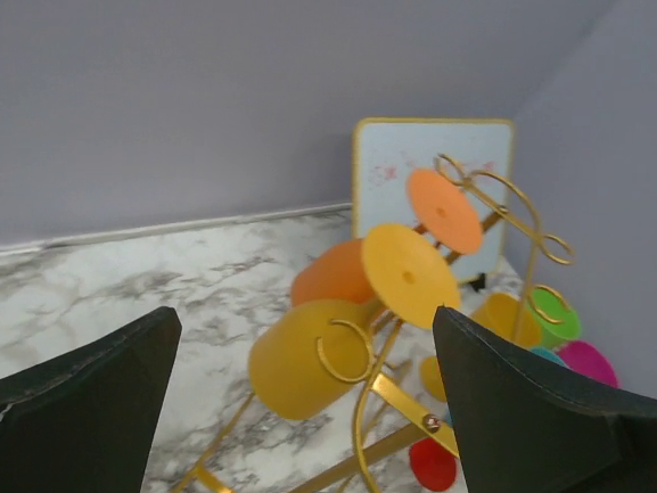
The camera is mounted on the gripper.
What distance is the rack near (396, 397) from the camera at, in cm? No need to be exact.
approximately 23 cm
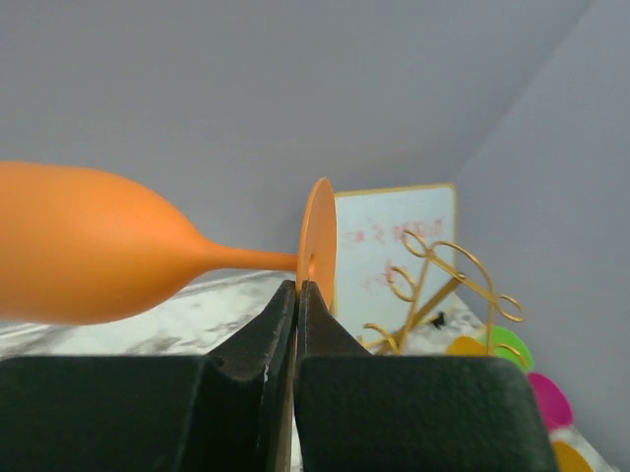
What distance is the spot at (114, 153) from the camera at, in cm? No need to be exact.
approximately 40 cm
